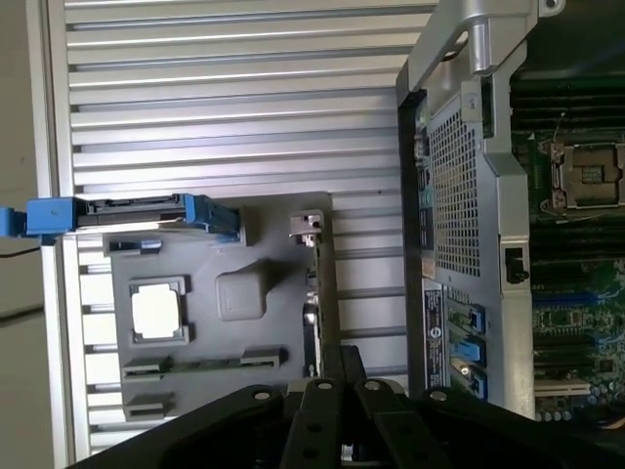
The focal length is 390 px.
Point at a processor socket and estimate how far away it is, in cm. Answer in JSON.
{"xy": [587, 171], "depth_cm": 35.6}
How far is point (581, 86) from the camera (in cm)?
35.7
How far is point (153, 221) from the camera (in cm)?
22.4
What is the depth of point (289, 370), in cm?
37.5
